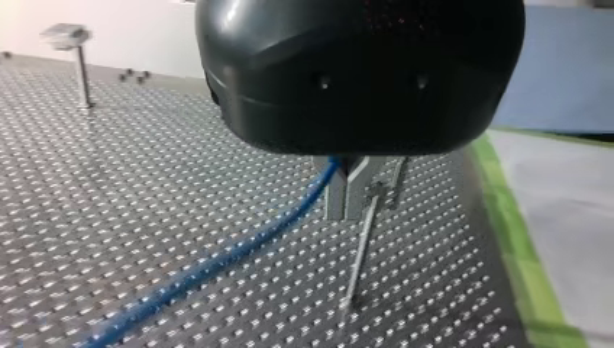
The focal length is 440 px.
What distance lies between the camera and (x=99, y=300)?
0.351m

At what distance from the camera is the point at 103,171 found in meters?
0.501

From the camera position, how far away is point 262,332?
13.55 inches

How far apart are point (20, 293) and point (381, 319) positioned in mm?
290

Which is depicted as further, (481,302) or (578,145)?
(578,145)

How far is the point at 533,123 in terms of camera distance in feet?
2.596

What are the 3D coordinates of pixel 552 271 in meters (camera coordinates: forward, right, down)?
(0.455, 0.248, 0.087)

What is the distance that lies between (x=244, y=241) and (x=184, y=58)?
2.595 ft

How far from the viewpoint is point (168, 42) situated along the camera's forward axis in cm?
106.3

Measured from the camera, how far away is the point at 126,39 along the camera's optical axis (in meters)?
1.042

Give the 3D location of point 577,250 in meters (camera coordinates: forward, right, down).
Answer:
(0.497, 0.298, 0.070)

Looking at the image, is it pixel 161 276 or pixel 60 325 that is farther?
pixel 161 276

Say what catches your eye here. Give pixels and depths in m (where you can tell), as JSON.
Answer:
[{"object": "blue cable", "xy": [238, 251]}, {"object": "post", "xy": [359, 254], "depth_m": 0.353}]

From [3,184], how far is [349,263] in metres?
0.367

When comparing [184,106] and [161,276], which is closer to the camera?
[161,276]

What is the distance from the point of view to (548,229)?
52.0cm

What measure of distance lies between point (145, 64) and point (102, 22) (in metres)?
0.126

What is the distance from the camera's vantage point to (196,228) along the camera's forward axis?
1.436ft
